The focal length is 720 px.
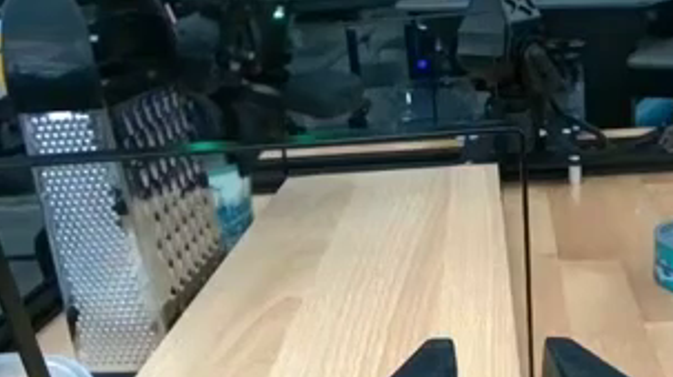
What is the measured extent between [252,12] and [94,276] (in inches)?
8.72

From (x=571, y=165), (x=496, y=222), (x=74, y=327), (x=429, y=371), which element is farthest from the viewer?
(x=571, y=165)

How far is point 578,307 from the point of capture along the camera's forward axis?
474 mm

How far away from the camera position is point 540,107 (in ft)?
2.318

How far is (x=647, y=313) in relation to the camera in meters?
0.450

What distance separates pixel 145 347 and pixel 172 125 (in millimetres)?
139

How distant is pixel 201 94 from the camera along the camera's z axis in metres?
0.512

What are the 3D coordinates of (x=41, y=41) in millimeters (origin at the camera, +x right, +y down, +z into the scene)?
(-152, -76, 403)

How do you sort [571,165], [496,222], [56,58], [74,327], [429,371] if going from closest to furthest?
[429,371] → [56,58] → [74,327] → [496,222] → [571,165]

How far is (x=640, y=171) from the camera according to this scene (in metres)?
0.712

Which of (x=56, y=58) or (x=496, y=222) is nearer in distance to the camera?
(x=56, y=58)

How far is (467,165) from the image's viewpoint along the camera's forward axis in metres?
0.715

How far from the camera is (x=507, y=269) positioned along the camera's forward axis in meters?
0.456

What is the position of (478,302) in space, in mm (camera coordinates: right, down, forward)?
(85, 68, 417)

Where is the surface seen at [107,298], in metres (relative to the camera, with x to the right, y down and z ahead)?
(-0.134, 0.066, 0.445)

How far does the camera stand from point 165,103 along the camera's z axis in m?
0.468

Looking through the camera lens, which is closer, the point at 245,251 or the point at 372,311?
the point at 372,311

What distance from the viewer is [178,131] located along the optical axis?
48.5 centimetres

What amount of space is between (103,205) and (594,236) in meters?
0.379

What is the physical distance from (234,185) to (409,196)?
0.508ft

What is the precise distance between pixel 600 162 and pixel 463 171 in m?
0.163

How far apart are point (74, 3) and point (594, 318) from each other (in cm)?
35.8
